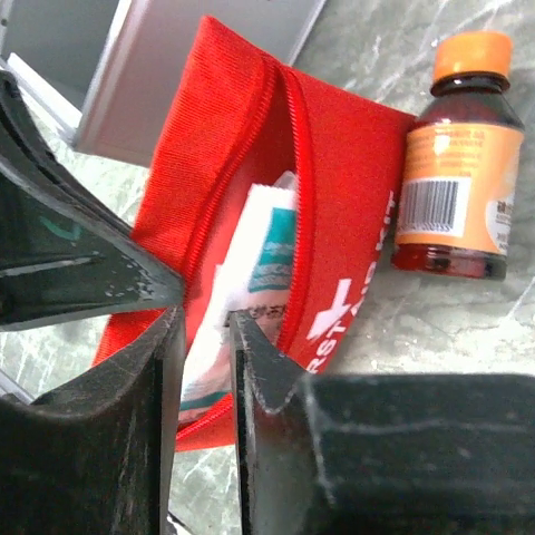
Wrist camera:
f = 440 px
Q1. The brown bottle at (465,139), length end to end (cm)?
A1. 9.9 cm

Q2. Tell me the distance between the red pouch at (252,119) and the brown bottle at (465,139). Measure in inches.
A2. 3.4 in

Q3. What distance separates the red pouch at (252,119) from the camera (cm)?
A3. 14.8 cm

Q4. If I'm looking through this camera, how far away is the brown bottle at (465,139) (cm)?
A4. 16.8 cm

